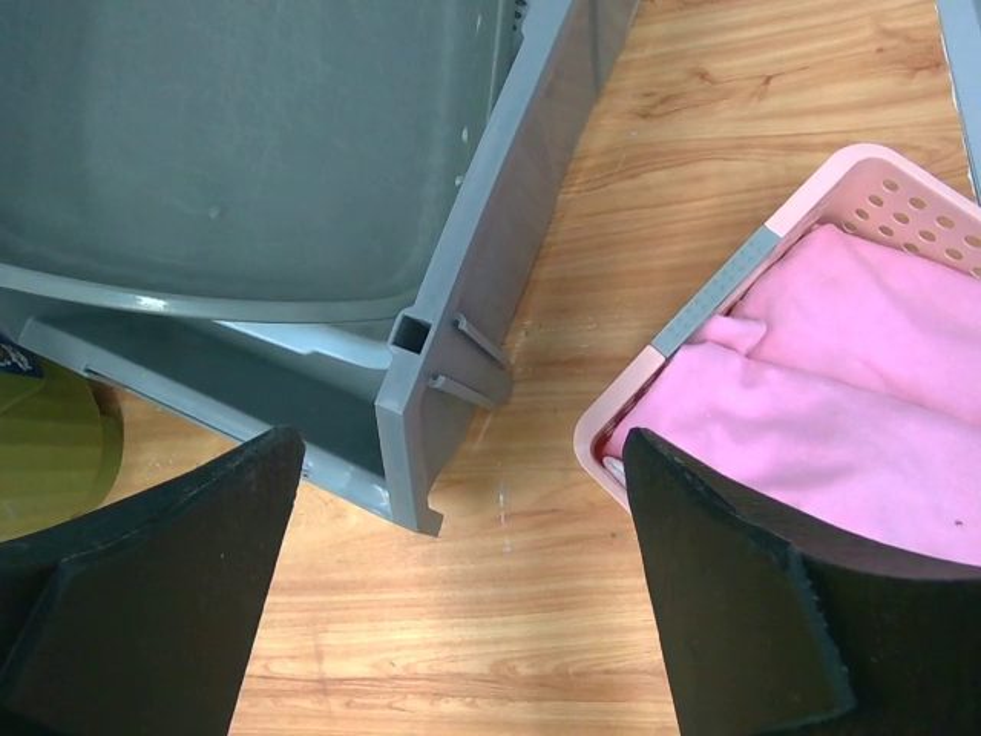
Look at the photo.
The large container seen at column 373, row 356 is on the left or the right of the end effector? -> left
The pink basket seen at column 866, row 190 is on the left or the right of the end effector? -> right
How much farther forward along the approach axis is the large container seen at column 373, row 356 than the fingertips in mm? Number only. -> 109
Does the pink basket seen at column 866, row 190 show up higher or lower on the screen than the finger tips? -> higher
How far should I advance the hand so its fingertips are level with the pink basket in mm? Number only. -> 182
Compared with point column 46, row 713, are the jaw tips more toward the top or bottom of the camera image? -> top
